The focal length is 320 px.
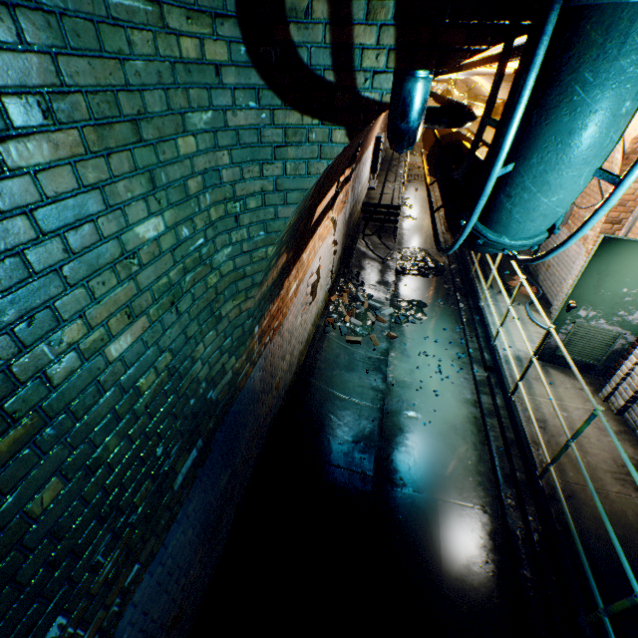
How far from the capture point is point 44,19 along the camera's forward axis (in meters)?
0.90

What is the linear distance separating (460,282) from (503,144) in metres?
8.34

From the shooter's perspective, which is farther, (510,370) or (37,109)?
(510,370)

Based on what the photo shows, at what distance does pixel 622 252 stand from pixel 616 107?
3.94m

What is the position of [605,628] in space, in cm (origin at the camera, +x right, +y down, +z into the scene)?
(238, 257, 265)

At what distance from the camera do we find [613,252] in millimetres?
4023

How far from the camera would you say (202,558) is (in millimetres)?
2580

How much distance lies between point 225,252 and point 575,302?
16.0ft

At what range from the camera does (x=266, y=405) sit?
368 cm

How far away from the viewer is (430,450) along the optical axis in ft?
16.3

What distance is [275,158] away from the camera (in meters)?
1.96

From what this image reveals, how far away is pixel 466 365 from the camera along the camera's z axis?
21.3 feet

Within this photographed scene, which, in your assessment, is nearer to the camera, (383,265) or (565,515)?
(565,515)

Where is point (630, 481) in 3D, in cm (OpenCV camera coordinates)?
(356, 186, 364)

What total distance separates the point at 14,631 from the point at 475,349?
23.3 feet

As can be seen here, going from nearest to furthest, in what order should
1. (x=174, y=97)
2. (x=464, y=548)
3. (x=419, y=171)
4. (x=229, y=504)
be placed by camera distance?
(x=174, y=97) < (x=229, y=504) < (x=464, y=548) < (x=419, y=171)

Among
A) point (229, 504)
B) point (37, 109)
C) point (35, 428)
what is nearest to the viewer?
point (37, 109)

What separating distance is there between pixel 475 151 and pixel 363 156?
8.09m

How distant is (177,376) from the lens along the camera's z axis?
1829mm

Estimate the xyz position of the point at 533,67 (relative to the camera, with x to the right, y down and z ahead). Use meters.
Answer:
(0.74, -0.86, 1.09)

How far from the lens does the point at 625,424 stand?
4.27m

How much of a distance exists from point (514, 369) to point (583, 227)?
3.75m

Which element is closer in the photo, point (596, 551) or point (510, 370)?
point (596, 551)
